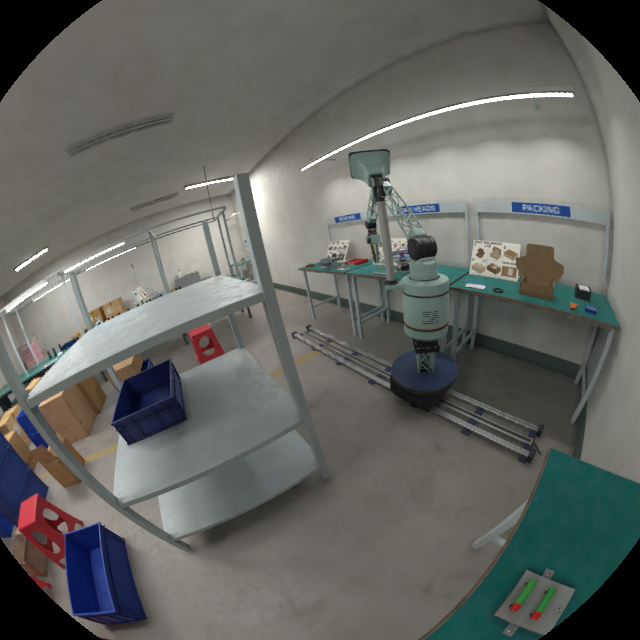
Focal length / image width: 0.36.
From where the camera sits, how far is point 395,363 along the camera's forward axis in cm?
164.4

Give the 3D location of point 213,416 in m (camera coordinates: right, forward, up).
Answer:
(-0.517, 0.987, -0.469)

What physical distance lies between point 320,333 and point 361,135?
2.244 metres

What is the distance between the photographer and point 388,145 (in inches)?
72.93

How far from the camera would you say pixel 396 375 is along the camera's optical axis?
1.517 metres

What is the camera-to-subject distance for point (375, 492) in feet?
3.284

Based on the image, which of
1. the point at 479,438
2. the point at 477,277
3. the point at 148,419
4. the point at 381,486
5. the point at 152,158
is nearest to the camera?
the point at 148,419

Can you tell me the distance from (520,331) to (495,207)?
107.4cm

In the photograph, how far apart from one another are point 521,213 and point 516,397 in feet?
4.572

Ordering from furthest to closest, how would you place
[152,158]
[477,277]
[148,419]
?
[152,158]
[477,277]
[148,419]

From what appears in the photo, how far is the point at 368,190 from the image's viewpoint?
7.693ft

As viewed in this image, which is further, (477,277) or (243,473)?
(477,277)

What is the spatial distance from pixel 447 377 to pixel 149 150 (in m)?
4.104

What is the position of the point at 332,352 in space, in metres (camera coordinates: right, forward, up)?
(0.133, 2.466, -0.346)

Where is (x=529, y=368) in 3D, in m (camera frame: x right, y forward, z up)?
(1.850, 1.443, -0.428)

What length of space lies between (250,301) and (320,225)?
2982mm

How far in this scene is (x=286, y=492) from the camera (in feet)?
3.570

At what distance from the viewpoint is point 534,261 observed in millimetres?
1024

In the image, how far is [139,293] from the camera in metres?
4.001

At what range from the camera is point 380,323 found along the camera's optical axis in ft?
9.420

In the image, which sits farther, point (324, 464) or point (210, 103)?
point (210, 103)

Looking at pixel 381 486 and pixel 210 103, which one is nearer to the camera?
pixel 381 486

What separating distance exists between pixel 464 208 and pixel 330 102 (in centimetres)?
218.3
